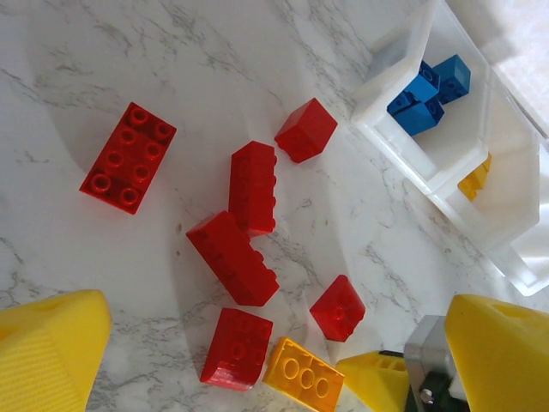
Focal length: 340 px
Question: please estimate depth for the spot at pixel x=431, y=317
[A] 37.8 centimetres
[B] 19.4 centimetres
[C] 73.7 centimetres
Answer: B

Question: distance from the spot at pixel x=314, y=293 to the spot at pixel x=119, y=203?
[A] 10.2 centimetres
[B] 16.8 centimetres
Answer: B

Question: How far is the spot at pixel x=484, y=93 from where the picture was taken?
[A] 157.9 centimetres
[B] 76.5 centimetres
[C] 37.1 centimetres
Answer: C

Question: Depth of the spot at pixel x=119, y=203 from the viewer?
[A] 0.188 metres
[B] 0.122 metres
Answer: A

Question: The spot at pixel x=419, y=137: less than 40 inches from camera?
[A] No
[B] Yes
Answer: B

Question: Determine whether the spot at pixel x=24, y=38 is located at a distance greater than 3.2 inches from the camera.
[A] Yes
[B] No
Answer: A

